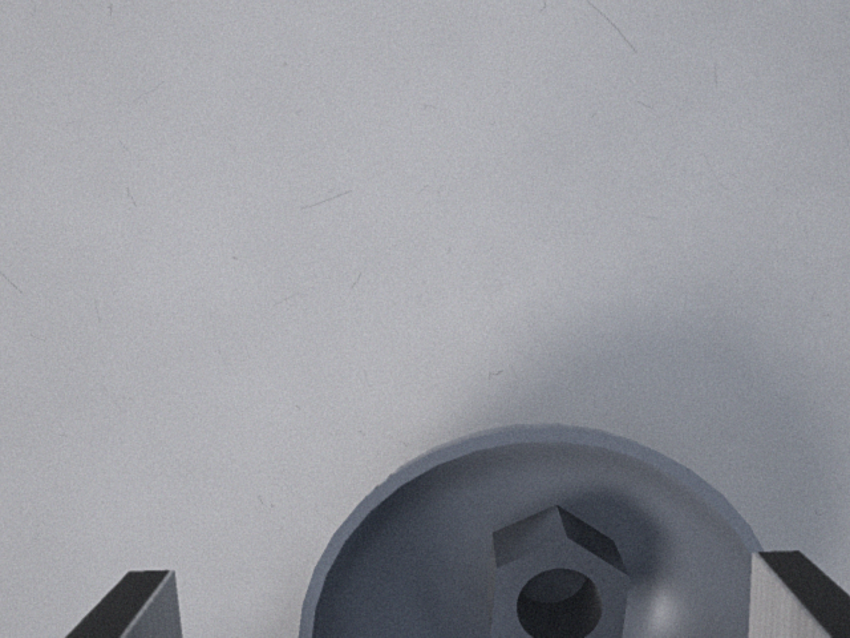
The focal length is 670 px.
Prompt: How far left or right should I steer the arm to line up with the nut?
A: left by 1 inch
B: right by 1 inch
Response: B: right by 1 inch

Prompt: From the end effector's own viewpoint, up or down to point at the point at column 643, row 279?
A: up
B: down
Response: A: up

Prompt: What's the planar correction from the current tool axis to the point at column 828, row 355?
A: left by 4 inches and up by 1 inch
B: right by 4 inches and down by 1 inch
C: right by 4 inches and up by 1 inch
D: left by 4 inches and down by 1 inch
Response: C: right by 4 inches and up by 1 inch

